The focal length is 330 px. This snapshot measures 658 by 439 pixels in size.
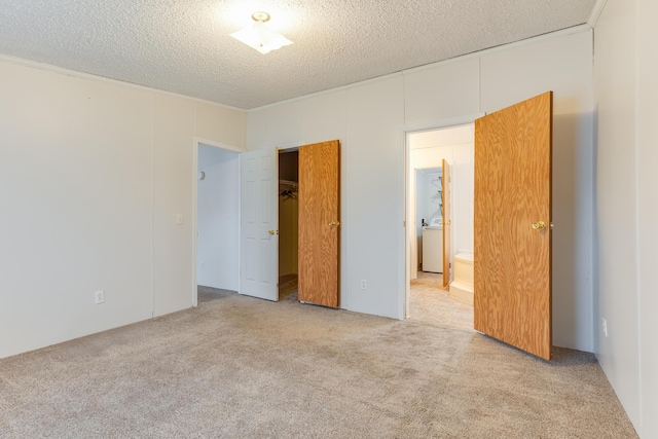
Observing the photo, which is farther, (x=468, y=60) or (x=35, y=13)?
(x=468, y=60)

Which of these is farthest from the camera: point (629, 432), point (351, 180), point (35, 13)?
point (351, 180)

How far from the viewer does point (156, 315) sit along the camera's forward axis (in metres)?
3.75

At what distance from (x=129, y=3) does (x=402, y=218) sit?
2.90 metres

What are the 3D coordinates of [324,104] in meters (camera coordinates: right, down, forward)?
(-0.06, -1.43, 4.07)

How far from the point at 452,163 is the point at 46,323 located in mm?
5668

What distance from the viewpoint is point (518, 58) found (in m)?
2.90

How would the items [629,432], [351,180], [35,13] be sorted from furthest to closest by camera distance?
[351,180] > [35,13] > [629,432]

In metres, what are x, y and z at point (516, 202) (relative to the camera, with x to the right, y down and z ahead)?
(1.52, -0.14, 2.65)

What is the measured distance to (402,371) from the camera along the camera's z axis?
236 centimetres

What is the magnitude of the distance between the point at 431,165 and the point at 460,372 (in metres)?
4.21

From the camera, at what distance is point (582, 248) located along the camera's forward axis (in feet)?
8.63

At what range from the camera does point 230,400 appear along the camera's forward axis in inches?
79.1

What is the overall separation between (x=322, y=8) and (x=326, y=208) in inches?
84.6

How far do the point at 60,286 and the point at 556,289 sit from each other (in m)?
4.40

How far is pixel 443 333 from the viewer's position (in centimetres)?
312

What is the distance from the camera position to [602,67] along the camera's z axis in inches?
91.9

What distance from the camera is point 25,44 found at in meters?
2.66

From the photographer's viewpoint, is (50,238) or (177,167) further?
(177,167)

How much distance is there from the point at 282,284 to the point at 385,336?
278 cm

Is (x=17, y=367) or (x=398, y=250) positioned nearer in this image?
(x=17, y=367)

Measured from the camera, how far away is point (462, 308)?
157 inches

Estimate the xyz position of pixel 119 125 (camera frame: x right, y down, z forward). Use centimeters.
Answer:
(-221, -99, 346)
